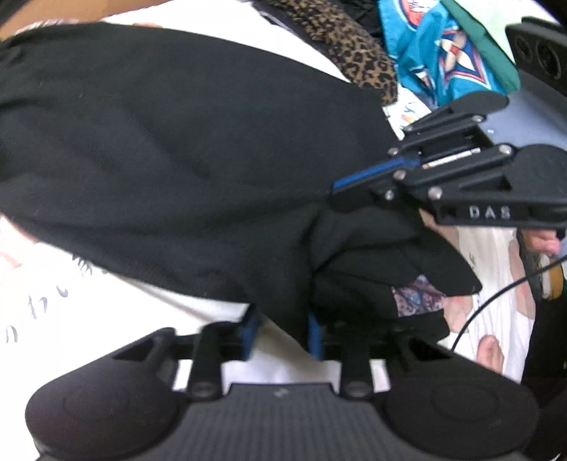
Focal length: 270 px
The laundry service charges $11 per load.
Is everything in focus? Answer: No, the gripper at the bottom edge is blurry while the black fabric is fairly clear.
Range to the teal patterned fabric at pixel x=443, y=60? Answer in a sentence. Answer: The teal patterned fabric at pixel x=443, y=60 sits about 419 millimeters away.
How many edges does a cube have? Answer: Twelve edges
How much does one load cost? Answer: One load costs $11.
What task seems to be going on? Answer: Grippers seem to be handling or folding a piece of black clothing on a bed.
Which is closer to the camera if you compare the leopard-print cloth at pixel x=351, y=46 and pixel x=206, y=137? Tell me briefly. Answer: Pixel x=206, y=137.
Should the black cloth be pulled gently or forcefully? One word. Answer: Gently
